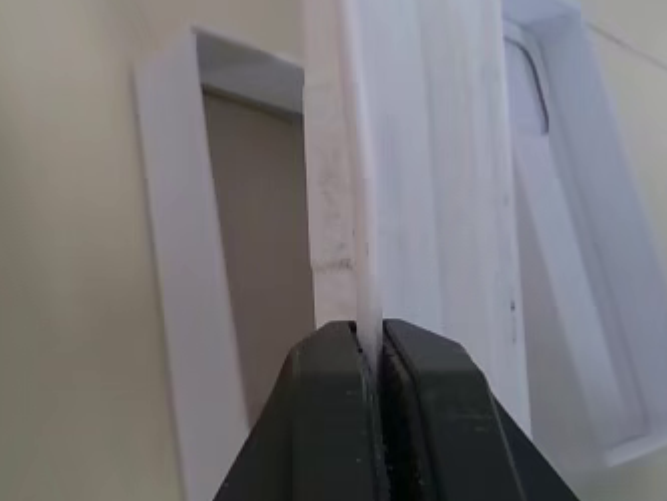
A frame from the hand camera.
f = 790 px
Operator: How far into the scene is point 27,15, counting from the camera?
a: 0.35 meters
b: 0.17 meters
Robot: b
Operator: What distance separates point 121,11 from the camera?
a: 0.11 meters
b: 0.18 meters
Robot: b
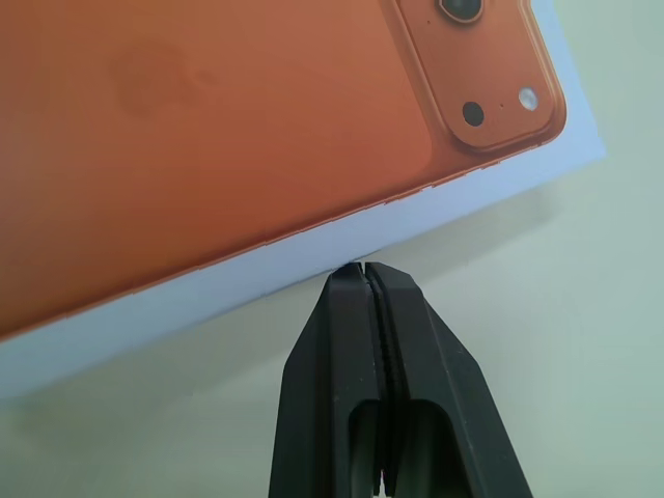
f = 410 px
Operator: How far into the scene is point 194,273, counting from the camera?
a: 0.01 meters
b: 0.08 meters
c: 0.04 meters
d: 0.02 meters
Robot: b
Operator: What distance separates point 476,140 from the camera?
a: 0.11 meters
b: 0.05 meters
Robot: a
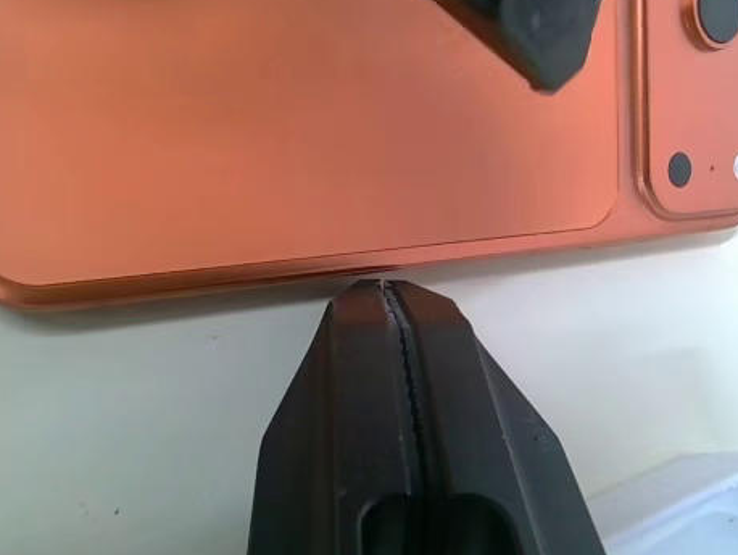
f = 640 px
Operator: How far into the scene is point 79,313, counting from the camera?
a: 0.09 meters
b: 0.18 meters
Robot: a
Operator: What distance separates point 606,57 from the camera?
a: 0.13 meters
b: 0.06 meters
Robot: a
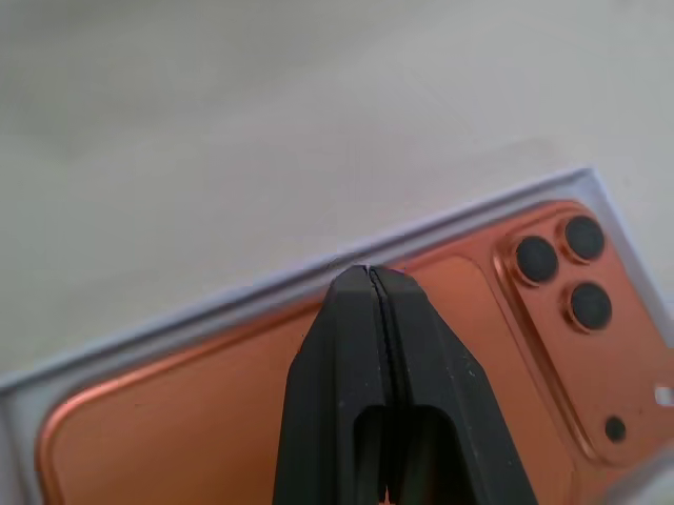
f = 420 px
Operator: How far into the scene is point 539,253, counting from the camera?
a: 0.06 meters
b: 0.12 meters
c: 0.03 meters
Robot: b
Operator: What distance separates point 460,427 from the camera?
a: 0.05 meters
b: 0.03 meters
Robot: a
